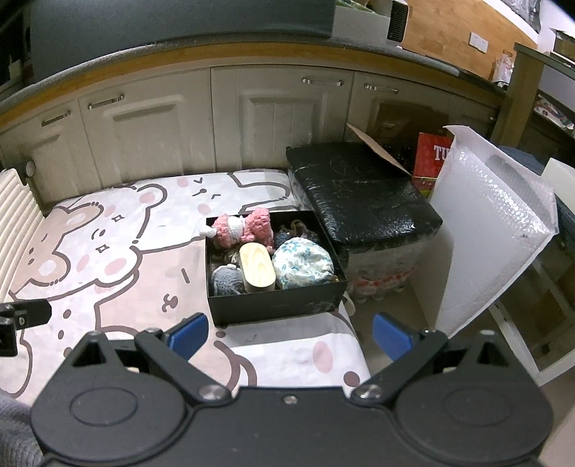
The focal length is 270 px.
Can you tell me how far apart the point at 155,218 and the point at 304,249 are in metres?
0.361

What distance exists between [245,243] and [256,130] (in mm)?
351

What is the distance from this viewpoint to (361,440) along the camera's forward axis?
41mm

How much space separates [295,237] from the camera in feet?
1.424

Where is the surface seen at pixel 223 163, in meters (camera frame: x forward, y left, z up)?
(0.679, 0.189, 0.231)

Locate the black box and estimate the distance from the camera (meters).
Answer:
[273,305], 0.370 meters

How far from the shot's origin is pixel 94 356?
69mm

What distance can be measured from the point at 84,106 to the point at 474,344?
785 mm

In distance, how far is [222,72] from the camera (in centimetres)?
49.8

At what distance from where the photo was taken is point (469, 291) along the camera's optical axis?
0.458 meters

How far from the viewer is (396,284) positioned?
0.571m

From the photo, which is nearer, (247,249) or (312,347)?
(312,347)

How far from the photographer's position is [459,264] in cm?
48.5

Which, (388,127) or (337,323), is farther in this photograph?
(388,127)

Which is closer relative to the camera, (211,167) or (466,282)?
(466,282)

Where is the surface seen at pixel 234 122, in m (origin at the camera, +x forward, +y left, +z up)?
(0.602, 0.147, 0.315)

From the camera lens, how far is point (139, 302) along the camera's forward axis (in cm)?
38.5

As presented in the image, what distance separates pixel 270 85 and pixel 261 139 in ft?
0.489

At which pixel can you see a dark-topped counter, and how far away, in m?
[180,50], 0.410 m
